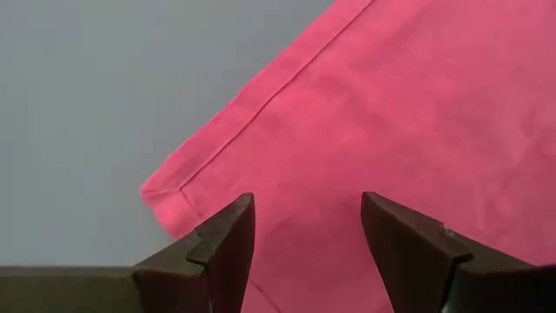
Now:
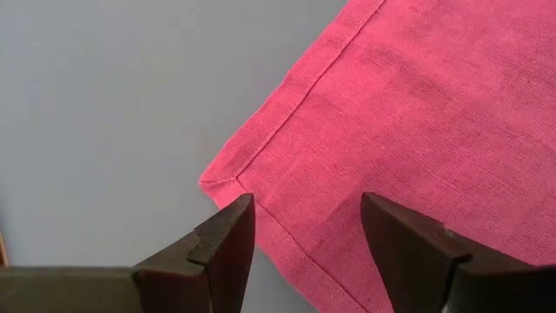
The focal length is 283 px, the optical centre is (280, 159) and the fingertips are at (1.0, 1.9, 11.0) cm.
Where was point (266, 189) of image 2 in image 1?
[210, 202]
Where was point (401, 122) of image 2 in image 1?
[347, 147]
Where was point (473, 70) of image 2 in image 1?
[413, 109]
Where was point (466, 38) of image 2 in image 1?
[408, 79]
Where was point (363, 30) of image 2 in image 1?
[318, 58]
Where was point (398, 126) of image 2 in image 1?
[344, 150]
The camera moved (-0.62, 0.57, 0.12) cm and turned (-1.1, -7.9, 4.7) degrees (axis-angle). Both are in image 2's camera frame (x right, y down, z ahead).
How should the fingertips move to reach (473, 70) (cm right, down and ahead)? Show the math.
In image 1: (413, 109)
Lens distortion: small, but the shift is too small to rely on once the turn is undone
Depth ≈ 11.6 cm
Right of the camera ≈ 8.1 cm
Down from the camera ≈ -3.7 cm
From the fingertips = (right, down, depth) - fingertips = (8.1, -3.7, 11.6) - (1.0, 1.9, 11.0) = (7.1, -5.6, 0.6) cm
Would closing now pinch that exact spot? no
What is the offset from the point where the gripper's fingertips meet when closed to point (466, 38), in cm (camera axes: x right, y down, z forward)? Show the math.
In image 1: (408, 79)
Lens distortion: small, but the shift is too small to rely on once the turn is undone
Depth ≈ 11.9 cm
Right of the camera = (x - centre x) · depth / focal length = (466 - 280) · 11.9 / 283 = 7.8 cm
Down from the camera = (y - centre y) · depth / focal length = (38 - 159) · 11.9 / 283 = -5.1 cm
From the fingertips = (right, down, depth) - fingertips = (7.8, -5.1, 11.9) - (1.0, 1.9, 11.0) = (6.8, -7.0, 0.9) cm
Would closing now pinch that exact spot? no
